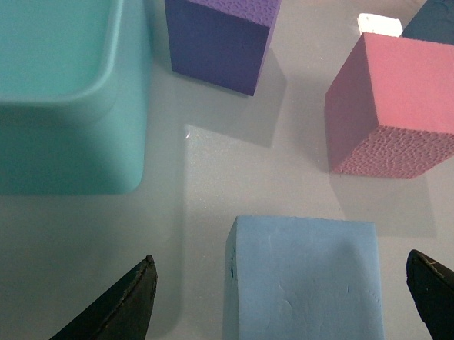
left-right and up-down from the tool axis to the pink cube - right 0.071 m, up 0.025 m
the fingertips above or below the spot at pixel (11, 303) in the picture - above
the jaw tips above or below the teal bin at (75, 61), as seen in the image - below
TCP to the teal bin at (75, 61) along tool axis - 0.147 m
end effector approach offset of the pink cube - 0.076 m
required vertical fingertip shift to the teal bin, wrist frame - up 0.041 m
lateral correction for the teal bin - left
